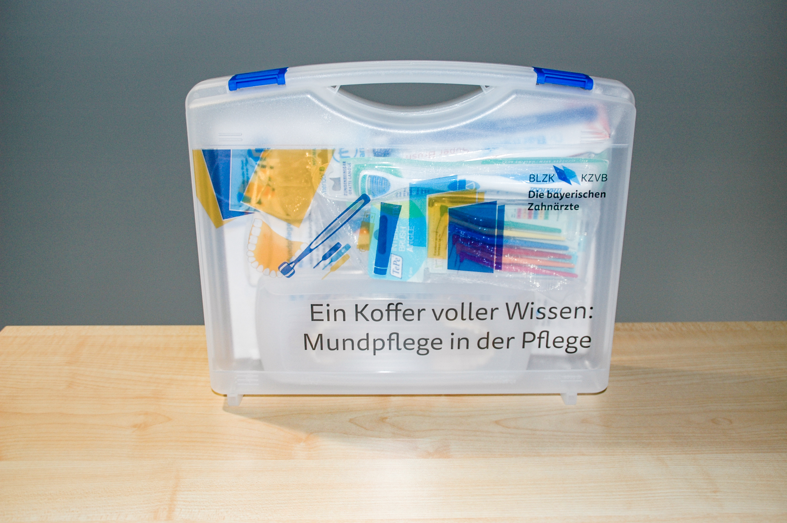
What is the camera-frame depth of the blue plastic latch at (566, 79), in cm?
65.1
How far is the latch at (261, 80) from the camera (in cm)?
65.1
